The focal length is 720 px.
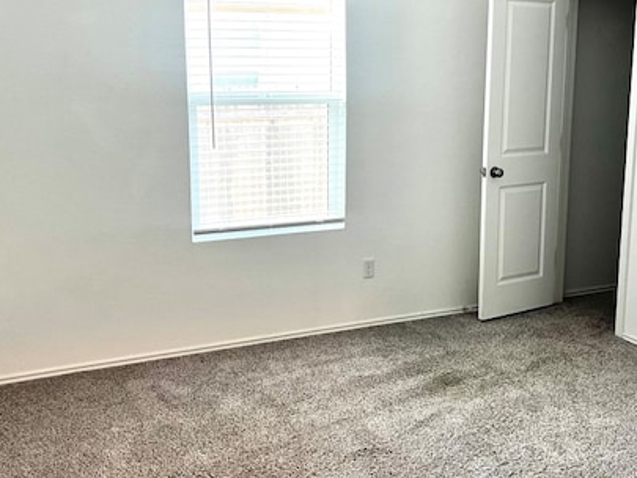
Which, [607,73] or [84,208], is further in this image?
[607,73]

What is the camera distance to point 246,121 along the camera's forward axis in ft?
12.3

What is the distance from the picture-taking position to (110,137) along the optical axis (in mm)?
3485

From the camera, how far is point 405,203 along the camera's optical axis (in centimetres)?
419

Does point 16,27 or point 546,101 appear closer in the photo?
point 16,27

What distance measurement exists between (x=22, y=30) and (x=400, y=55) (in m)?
1.94

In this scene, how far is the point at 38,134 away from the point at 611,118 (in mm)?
3545

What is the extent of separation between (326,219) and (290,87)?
77 centimetres

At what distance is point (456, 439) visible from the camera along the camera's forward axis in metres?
2.95

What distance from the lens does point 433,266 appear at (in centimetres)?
436

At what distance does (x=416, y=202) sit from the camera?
4.22 m

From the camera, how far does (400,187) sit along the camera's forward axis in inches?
164

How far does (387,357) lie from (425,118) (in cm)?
139

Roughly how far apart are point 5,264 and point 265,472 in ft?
5.38

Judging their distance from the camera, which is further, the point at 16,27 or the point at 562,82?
the point at 562,82

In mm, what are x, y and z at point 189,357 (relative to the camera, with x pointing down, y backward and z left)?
(616, -3808, 672)

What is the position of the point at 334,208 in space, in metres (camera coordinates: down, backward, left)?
(-0.18, -4.06, -0.09)

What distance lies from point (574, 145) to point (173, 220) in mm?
2653

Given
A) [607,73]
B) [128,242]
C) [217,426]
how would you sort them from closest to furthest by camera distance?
[217,426] < [128,242] < [607,73]

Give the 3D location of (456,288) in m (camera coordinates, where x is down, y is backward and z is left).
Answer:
(0.31, -4.45, -0.86)

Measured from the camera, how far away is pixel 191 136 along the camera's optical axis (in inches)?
144

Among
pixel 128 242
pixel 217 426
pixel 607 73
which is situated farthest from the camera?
pixel 607 73

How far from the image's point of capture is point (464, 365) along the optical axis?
145 inches
